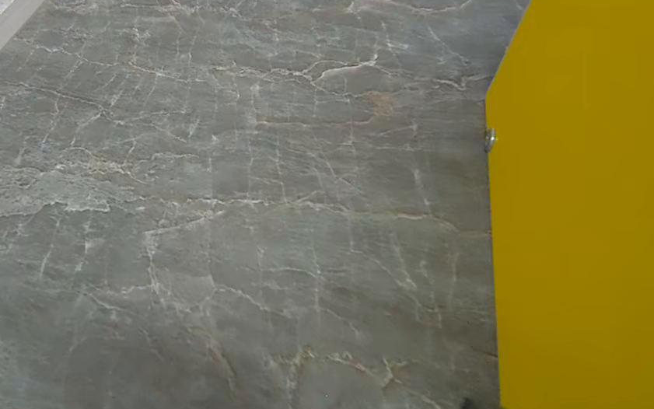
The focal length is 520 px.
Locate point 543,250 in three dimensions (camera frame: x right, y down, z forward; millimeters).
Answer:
(67, 12, 198)

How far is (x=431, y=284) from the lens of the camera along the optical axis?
0.23m

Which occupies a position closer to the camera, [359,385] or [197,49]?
[359,385]

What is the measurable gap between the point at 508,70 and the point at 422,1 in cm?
10.5

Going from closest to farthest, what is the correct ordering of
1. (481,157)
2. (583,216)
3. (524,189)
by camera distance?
(583,216) < (524,189) < (481,157)

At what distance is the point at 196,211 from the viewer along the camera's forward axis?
0.23 meters

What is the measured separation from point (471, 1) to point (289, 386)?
26.5 cm

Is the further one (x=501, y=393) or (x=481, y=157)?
(x=481, y=157)

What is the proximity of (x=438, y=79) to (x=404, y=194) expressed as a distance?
83 mm

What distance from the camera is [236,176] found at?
245mm

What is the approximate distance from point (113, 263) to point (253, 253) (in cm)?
5.9

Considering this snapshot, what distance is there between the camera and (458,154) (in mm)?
277

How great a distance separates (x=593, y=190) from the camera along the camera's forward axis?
171mm

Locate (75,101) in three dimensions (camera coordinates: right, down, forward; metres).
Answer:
(-0.134, -0.051, 0.256)

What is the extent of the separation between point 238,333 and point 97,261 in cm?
6.5

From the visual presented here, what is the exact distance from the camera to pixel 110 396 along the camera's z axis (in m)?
0.18

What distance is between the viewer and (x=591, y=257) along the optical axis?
6.55 inches

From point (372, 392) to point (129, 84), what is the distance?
185mm

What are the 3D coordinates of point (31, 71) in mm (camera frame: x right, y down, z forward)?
(-168, -71, 264)

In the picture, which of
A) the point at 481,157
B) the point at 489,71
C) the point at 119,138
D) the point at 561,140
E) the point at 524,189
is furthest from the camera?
the point at 489,71

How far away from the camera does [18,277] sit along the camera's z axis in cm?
19.6

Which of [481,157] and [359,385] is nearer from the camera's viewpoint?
[359,385]

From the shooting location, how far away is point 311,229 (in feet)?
0.77
